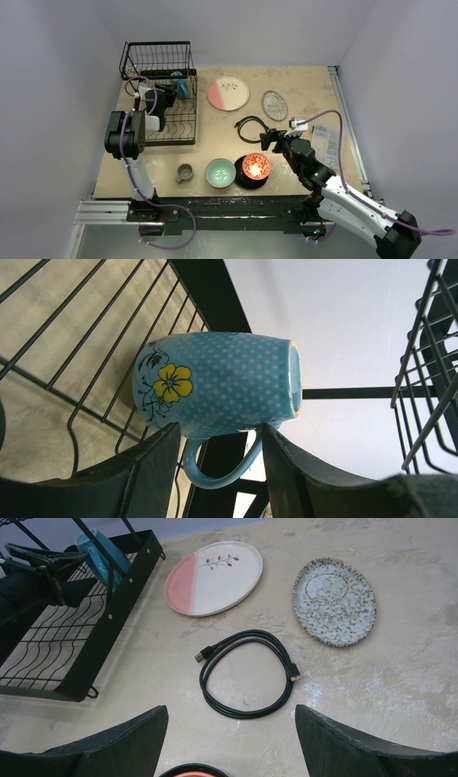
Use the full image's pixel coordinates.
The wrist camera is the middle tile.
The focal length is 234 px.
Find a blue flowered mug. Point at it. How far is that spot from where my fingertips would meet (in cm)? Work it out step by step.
Where the fingertips would meet: pixel (220, 428), depth ~ 14.8 cm
Blue flowered mug: pixel (216, 383), depth ~ 13.9 cm
Forward = object depth - fingertip depth = 13.9 - 14.8 = -0.9 cm
Right of the fingertips ~ -0.2 cm
Down from the fingertips ~ -2.8 cm
Distance = sqrt(forward**2 + right**2 + down**2) = sqrt((-0.9)**2 + (-0.2)**2 + (-2.8)**2) = 2.9 cm
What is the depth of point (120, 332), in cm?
18.0
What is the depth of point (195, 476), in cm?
15.9
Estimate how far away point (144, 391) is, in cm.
15.3
